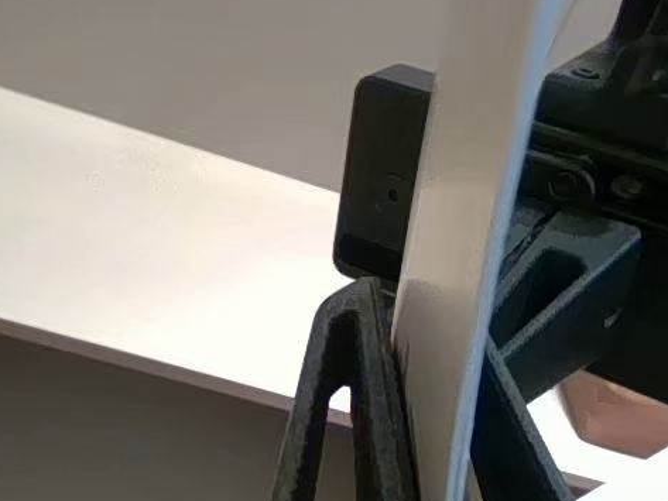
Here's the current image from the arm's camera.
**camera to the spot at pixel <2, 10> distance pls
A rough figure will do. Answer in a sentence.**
The depth of the spot at pixel <2, 10> is 1074mm.

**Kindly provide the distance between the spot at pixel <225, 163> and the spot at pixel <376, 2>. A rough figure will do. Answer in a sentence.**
Measured point to point, the spot at pixel <225, 163> and the spot at pixel <376, 2> are 268mm apart.

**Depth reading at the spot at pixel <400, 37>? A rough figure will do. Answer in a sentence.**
From the viewpoint of this photo, the spot at pixel <400, 37> is 1146mm away.

